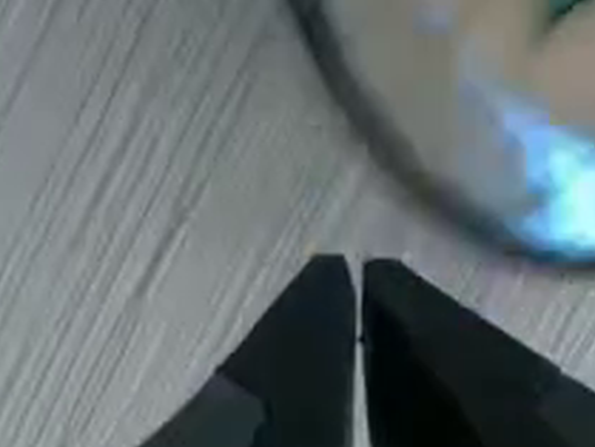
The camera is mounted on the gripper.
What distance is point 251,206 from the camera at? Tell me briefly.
Looks like 18.9 cm.
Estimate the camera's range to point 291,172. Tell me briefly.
Close to 18.9 cm.
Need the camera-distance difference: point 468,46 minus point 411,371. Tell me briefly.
10.9 cm, approximately.
